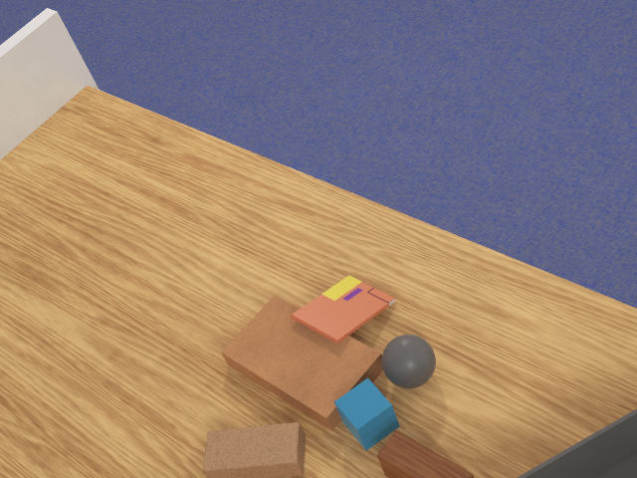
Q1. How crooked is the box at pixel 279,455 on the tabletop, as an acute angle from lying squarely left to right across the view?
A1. 2°

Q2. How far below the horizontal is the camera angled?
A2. 46°

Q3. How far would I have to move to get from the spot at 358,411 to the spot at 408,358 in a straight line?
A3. 6 cm

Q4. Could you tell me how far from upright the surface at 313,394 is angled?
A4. 90°

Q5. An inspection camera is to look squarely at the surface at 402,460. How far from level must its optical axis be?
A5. 90°

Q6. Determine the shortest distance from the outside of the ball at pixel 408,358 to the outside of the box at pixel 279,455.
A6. 8 cm

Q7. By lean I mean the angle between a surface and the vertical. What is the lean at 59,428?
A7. 90°

